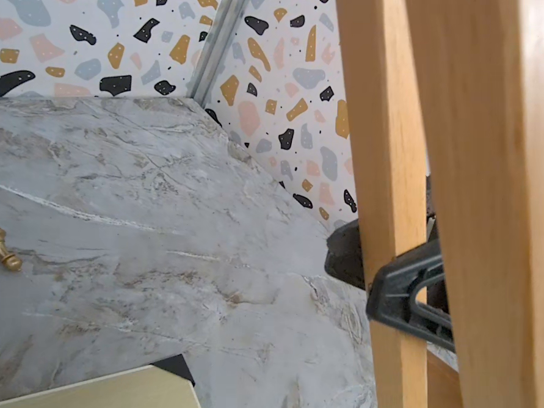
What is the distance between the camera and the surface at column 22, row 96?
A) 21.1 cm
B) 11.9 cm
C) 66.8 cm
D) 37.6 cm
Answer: C
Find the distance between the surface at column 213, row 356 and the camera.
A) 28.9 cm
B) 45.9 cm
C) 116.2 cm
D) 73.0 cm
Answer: B
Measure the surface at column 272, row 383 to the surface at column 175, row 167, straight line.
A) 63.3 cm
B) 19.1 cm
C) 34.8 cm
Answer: C
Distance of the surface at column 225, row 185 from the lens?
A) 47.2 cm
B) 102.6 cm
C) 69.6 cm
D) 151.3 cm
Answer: C
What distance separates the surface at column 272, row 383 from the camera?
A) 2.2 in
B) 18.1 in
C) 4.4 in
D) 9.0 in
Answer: B
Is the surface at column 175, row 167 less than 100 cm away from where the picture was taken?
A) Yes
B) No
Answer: A
